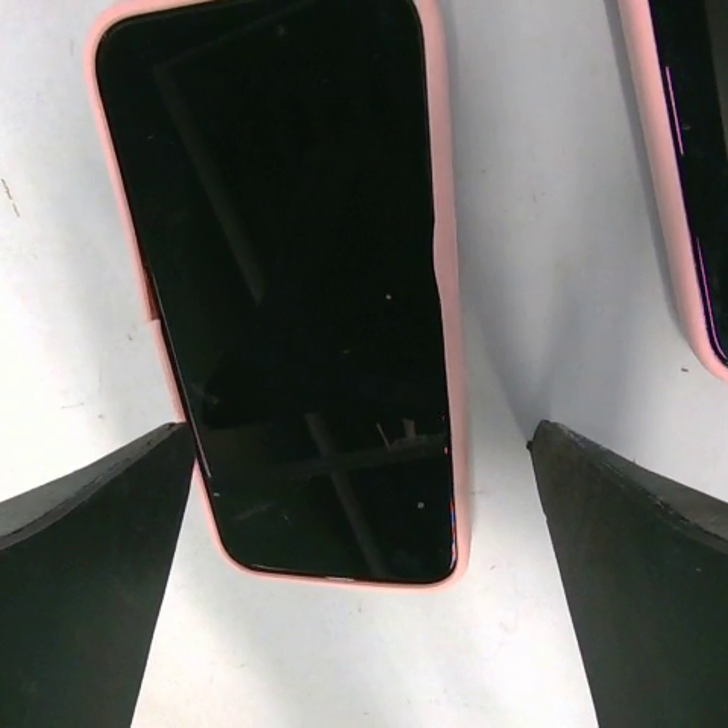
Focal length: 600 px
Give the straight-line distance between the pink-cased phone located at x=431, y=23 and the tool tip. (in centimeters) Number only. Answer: 9.2
